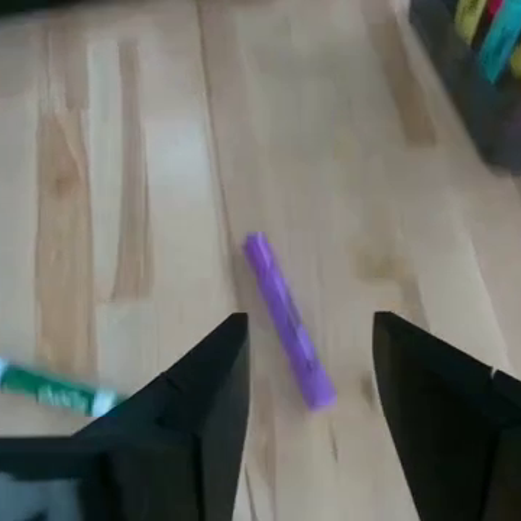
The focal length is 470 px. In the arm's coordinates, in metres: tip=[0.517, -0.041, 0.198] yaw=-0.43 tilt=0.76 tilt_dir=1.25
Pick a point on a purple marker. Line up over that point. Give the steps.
Purple marker: pixel (290, 322)
Going straight down, the gripper lands at: (328, 408)
Error right in the picture: about -0.022 m
Error up in the picture: about 0.054 m
Picture right, in the arm's axes = (cos(yaw), sin(yaw)) = (cos(-0.43), sin(-0.43)) = (0.909, -0.417)
Picture up, in the arm's axes = (-sin(yaw), cos(yaw)) = (0.417, 0.909)
Move = error right * picture right + error up * picture up = -0.022 * (0.909, -0.417) + 0.054 * (0.417, 0.909) = (0.003, 0.058) m
Target = tip + move = (0.517, -0.041) + (0.003, 0.058) = (0.520, 0.017) m
Length of the move = sqrt(0.003^2 + 0.058^2) = 0.058 m
Lined up before the move (within 0.02 m)? 0.058 >= 0.02, so no
